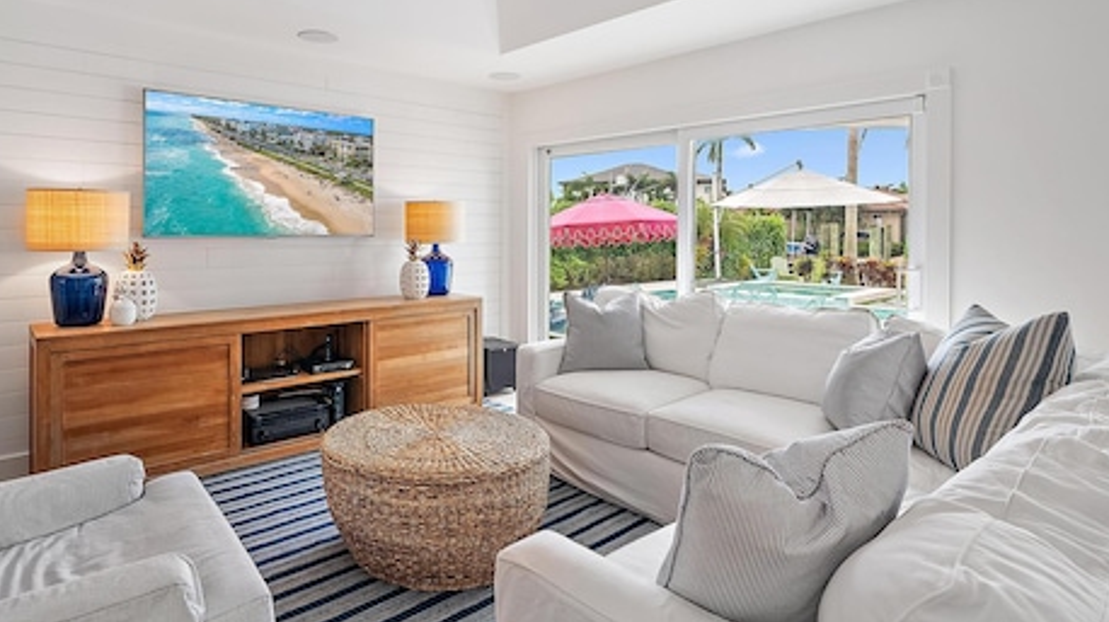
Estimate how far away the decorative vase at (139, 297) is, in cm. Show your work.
Endpoints: (138, 270), (138, 321)
Physical size: about 25.2 cm
Size in the image = 321 - 270 = 51 px
Focal length: about 640 px
Depth = focal length * physical size / size in the image = 640 * 25.2 / 51 = 316.2 cm
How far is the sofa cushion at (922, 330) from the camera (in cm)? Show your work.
Endpoints: (888, 318), (935, 351)
Physical size: about 22.5 cm
Size in the image = sqrt((935 - 888)^2 + (351 - 318)^2) = 57 px
Depth = focal length * physical size / size in the image = 640 * 22.5 / 57 = 252.6 cm
